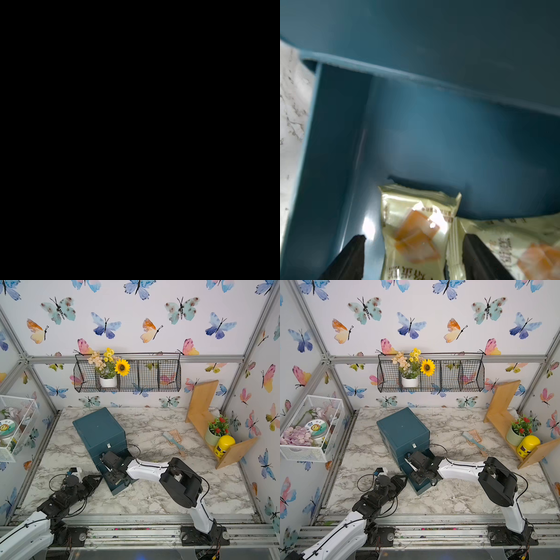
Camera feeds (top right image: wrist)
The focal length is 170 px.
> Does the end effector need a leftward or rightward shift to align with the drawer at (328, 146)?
left
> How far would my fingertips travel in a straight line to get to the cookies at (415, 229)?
0.9 cm
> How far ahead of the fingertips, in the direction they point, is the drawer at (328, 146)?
1.6 cm
